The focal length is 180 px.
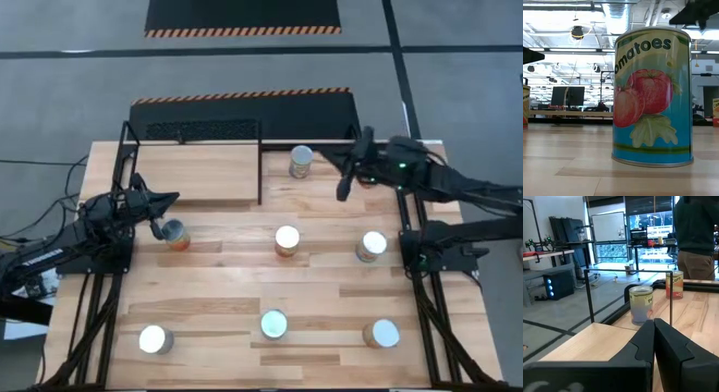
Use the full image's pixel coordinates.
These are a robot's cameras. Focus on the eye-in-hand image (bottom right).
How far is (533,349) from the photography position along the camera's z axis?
1838mm

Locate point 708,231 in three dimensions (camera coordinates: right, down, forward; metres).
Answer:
(0.611, -0.437, 1.173)

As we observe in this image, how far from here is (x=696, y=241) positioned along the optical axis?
1.21m

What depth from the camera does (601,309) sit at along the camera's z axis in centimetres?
272.6

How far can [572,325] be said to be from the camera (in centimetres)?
228.6

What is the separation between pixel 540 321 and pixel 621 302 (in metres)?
1.18

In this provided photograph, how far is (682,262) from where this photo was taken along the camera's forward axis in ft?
4.35

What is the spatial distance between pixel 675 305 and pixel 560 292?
10.010 ft

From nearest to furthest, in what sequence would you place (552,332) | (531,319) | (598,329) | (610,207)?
(598,329) < (552,332) < (531,319) < (610,207)

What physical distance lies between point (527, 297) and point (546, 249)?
111.7 cm

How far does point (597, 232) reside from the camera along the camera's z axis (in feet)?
16.43

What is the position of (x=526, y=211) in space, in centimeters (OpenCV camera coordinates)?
(-220.8, -196.5, 437.0)

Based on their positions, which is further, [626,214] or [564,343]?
[626,214]

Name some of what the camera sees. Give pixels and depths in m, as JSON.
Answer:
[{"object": "table", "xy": [702, 318], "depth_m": 0.501}]

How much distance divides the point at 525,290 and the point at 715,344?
3.31 metres

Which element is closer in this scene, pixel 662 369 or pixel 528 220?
pixel 662 369

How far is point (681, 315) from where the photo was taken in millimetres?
535

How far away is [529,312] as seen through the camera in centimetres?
284.5
